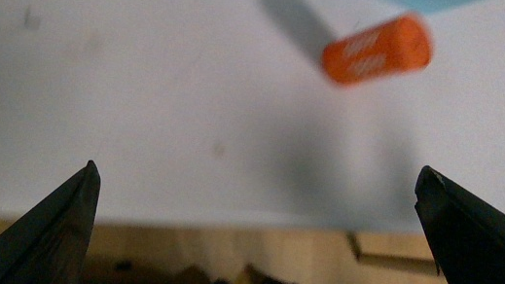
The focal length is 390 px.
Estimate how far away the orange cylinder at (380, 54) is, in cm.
32.0
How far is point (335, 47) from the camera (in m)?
0.35
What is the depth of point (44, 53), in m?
0.24
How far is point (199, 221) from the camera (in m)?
0.27
